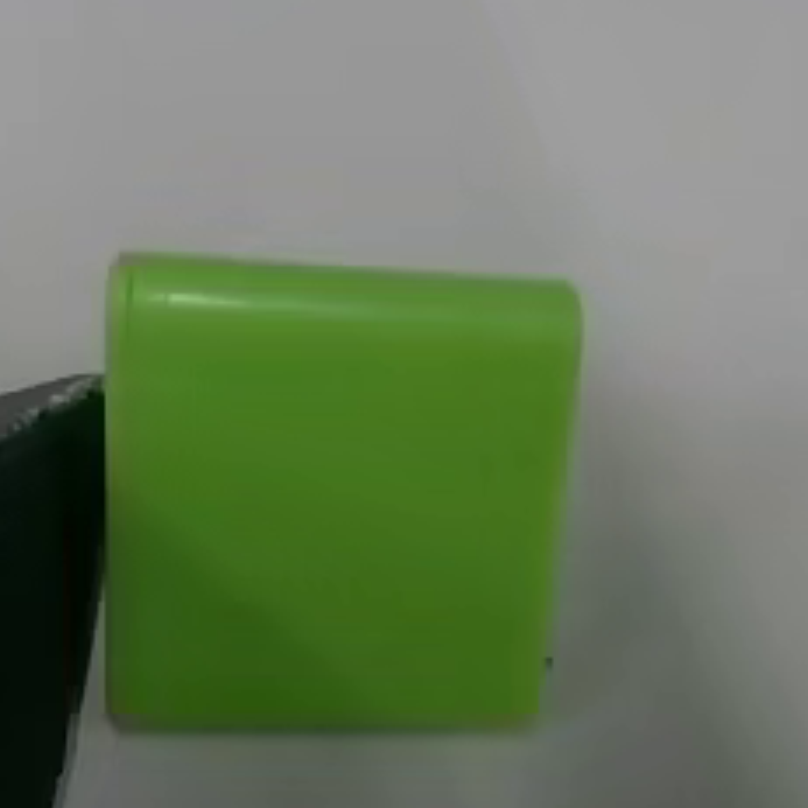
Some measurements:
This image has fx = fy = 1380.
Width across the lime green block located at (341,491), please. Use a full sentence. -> A gripper closing on the lime green block located at (341,491) needs an opening of about 3.0 cm.
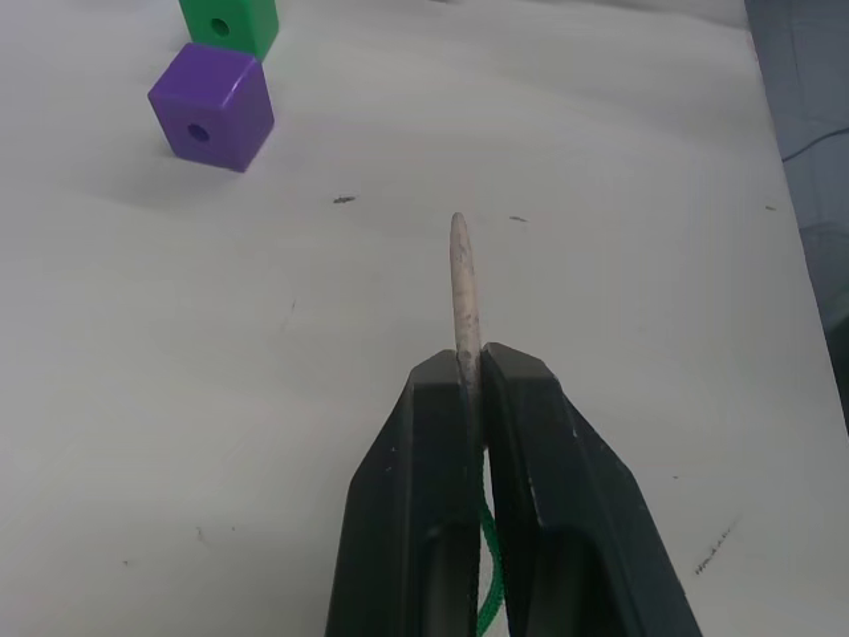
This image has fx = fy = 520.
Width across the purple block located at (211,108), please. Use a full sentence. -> A gripper closing on the purple block located at (211,108) needs an opening of about 4.1 cm.
